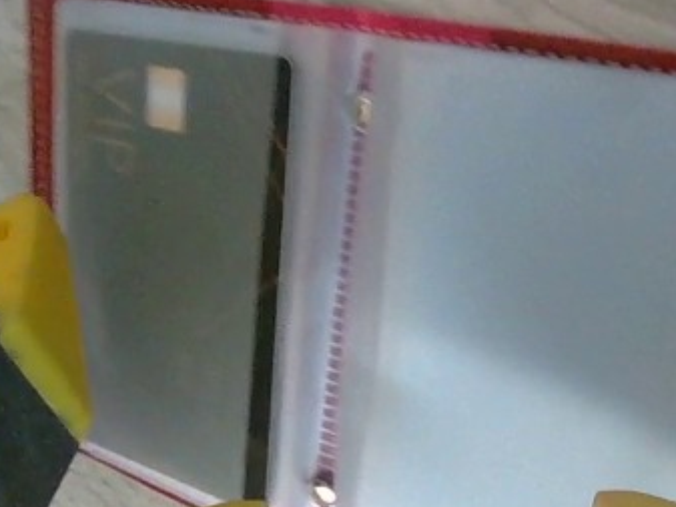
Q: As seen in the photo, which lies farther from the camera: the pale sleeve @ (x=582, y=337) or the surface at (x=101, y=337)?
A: I think the surface at (x=101, y=337).
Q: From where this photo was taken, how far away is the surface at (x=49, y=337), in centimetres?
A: Close to 12.7 cm.
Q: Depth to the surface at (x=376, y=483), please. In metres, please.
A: The depth is 0.148 m.
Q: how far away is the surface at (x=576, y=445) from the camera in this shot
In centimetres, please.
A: It's 12.4 cm away.
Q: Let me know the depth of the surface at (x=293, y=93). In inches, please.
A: 5.6 in from the camera.
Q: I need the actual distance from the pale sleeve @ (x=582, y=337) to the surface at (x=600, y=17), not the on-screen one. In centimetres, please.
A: Approximately 4.9 cm.
